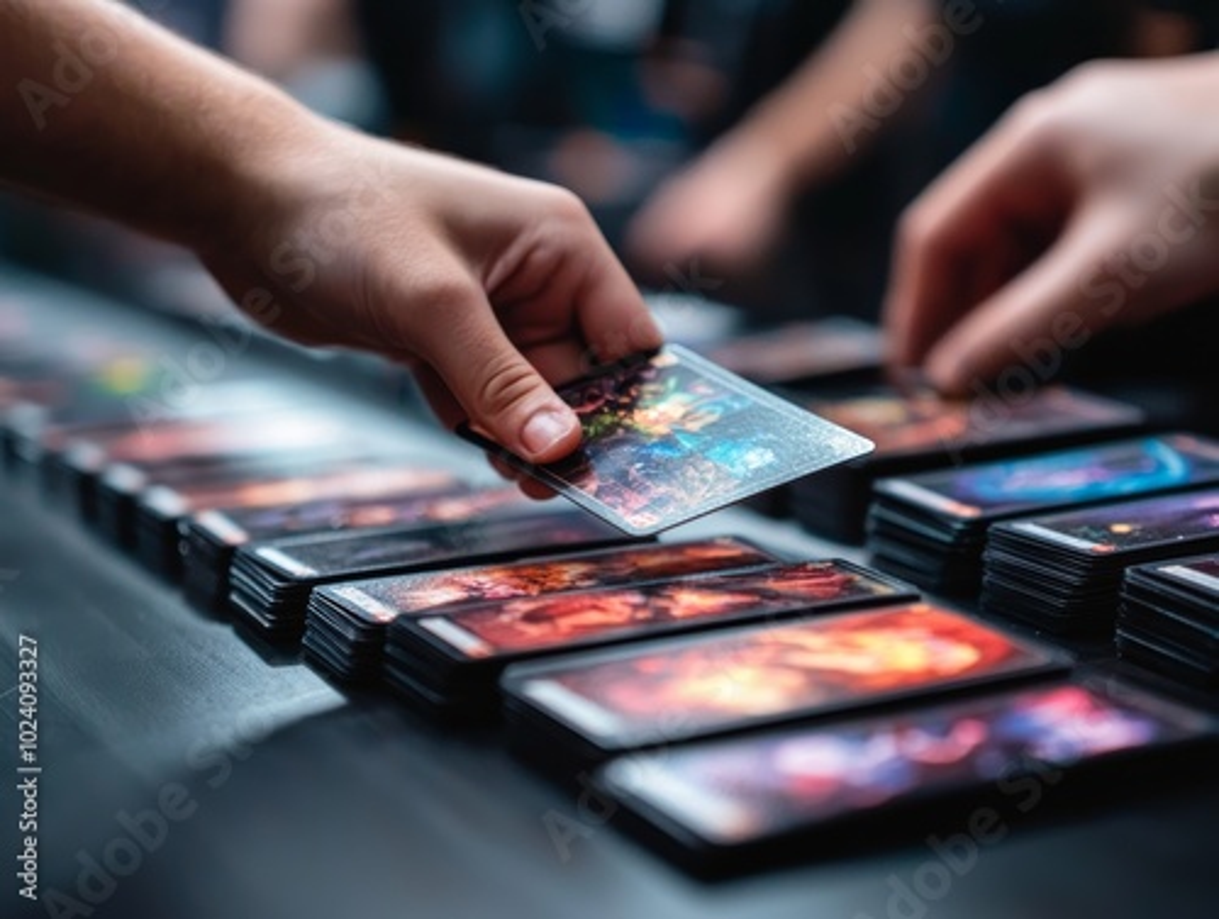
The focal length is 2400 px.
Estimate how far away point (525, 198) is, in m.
0.529
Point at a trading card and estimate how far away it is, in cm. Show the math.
Position in the image: (888, 761)
Edges: (615, 795), (1205, 717)
Size in pixels = √((1205 − 615)² + (795 − 717)²) = 595 px
True size ≈ 9.7 cm
Distance = focal length × true size / size in pixels = 2400 × 9.7 / 595 = 39.1 cm
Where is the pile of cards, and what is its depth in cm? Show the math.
Position in the image: (752, 678)
Edges: (508, 717), (1059, 654)
Size in pixels = √((1059 − 508)² + (717 − 654)²) = 555 px
True size ≈ 9.6 cm
Distance = focal length × true size / size in pixels = 2400 × 9.6 / 555 = 41.5 cm
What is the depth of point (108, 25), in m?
0.522
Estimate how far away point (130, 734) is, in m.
0.430
